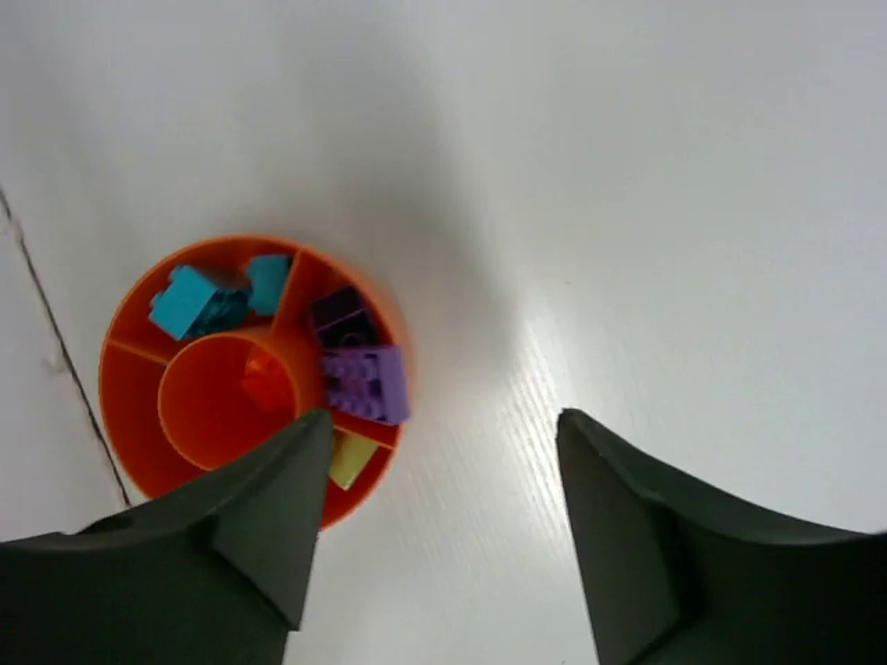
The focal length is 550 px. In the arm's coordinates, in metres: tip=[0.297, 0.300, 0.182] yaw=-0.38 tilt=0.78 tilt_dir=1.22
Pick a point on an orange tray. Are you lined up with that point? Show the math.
Orange tray: pixel (180, 419)
Spot straight below the gripper: (456, 350)
Offset right in the image ≈ -0.123 m
Offset up in the image ≈ -0.020 m
Image right, in the arm's axes = (cos(yaw), sin(yaw)) = (cos(-0.38), sin(-0.38)) = (0.929, -0.371)
Image up, in the arm's axes = (-sin(yaw), cos(yaw)) = (0.371, 0.929)
Move = offset right * image right + offset up * image up = -0.123 * (0.929, -0.371) + (-0.020) * (0.371, 0.929) = (-0.122, 0.027) m
New position = tip + move = (0.297, 0.300) + (-0.122, 0.027) = (0.175, 0.327) m
Distance to move = sqrt((-0.122)^2 + 0.027^2) = 0.125 m
Lined up (within 0.02 m)? 0.125 >= 0.02, so no
